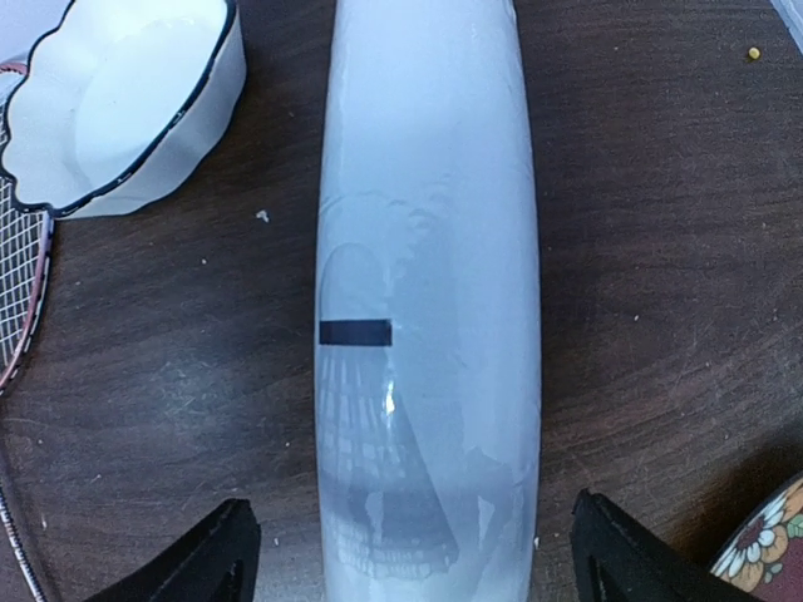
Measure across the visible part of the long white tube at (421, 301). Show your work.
Actual size ≈ 5.6 cm
Endpoints: (318, 301), (538, 301)
Size in the image = 538 − 318 = 220 px
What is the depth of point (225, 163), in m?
0.170
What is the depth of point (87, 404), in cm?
16.5
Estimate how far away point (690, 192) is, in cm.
15.6
